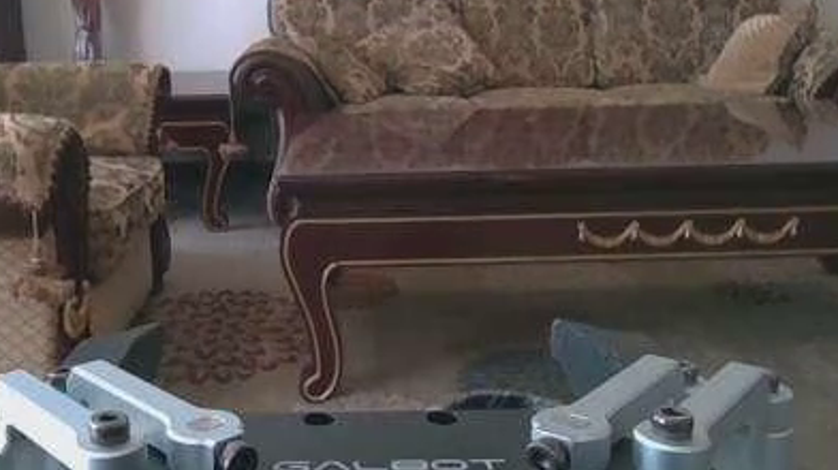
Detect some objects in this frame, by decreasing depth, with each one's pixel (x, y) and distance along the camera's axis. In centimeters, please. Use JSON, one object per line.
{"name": "patterned cushion", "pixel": [424, 56], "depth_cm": 320.1}
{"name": "patterned cushion", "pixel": [759, 56], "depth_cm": 304.2}
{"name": "patterned cushion", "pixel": [349, 75], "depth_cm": 298.8}
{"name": "wooden side table", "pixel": [197, 118], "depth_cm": 296.9}
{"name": "patterned cushion", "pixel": [127, 193], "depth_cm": 189.2}

